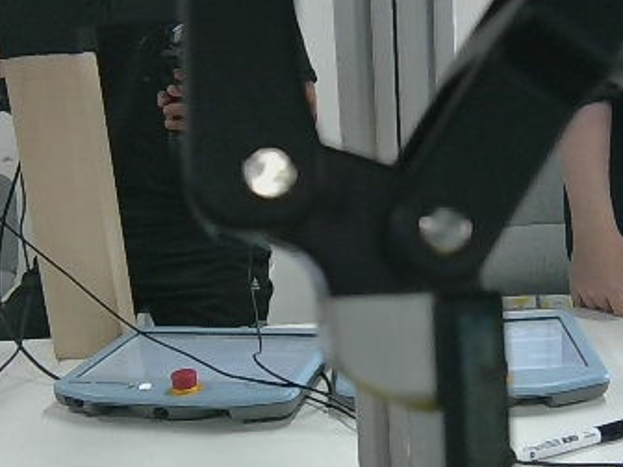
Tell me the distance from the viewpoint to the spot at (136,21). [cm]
approx. 108.0 centimetres
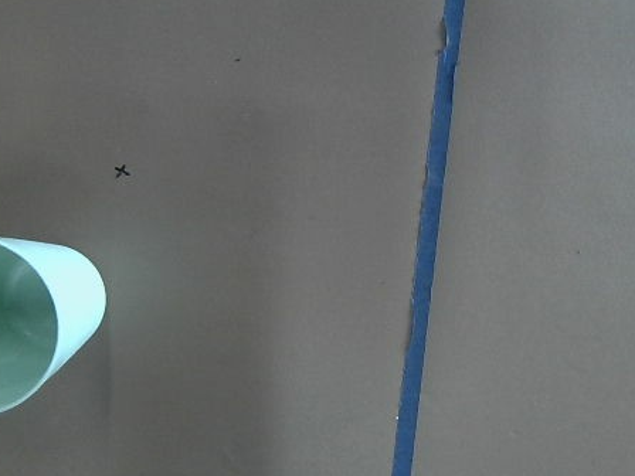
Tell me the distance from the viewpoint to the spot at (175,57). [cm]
approx. 34.5 centimetres
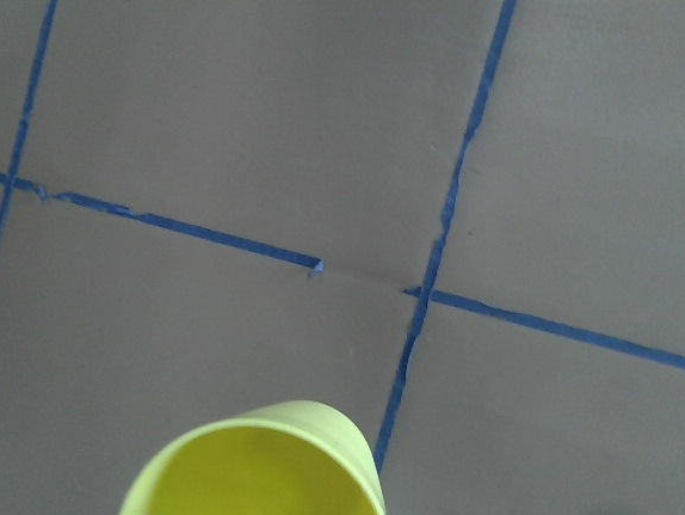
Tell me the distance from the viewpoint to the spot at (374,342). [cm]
approx. 46.1 centimetres
